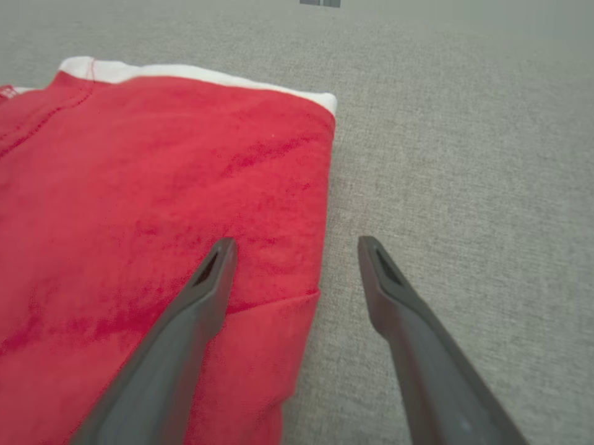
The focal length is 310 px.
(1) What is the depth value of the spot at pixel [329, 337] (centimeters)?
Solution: Its depth is about 11.9 cm.
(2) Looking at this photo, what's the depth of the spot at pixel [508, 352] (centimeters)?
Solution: The spot at pixel [508, 352] sits about 11.7 cm away.
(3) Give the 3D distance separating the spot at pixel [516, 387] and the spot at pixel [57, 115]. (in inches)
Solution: Around 8.0 in, point to point.
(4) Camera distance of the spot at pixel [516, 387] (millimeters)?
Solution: 111 mm or so.
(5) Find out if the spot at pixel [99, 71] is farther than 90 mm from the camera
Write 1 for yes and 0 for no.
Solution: 1
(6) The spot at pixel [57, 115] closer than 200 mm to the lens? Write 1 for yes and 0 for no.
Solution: 1
